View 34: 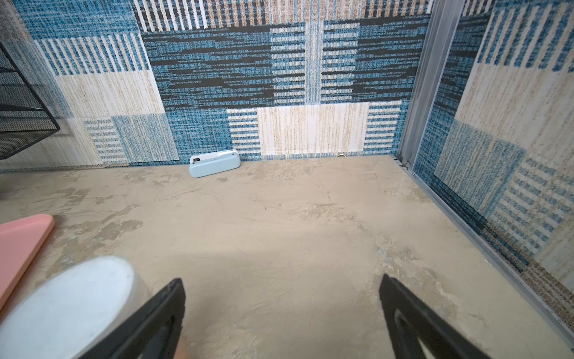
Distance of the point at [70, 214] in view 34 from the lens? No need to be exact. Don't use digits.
thirty-five centimetres
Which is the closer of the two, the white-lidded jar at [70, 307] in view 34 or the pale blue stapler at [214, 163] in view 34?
the white-lidded jar
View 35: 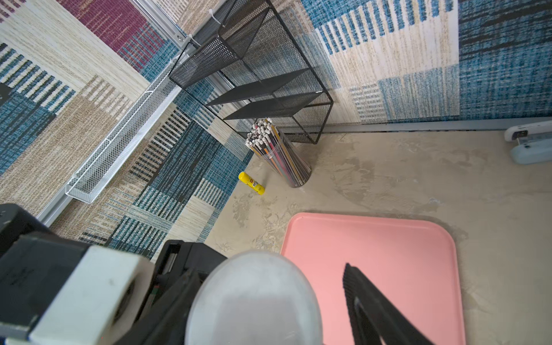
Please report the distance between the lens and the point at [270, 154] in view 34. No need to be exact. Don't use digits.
fifty-two centimetres
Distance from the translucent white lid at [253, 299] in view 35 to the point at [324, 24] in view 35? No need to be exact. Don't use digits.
forty-five centimetres
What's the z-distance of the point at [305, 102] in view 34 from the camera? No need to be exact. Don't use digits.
forty-five centimetres
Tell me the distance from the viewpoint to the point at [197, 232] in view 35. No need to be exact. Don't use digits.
seventy-five centimetres
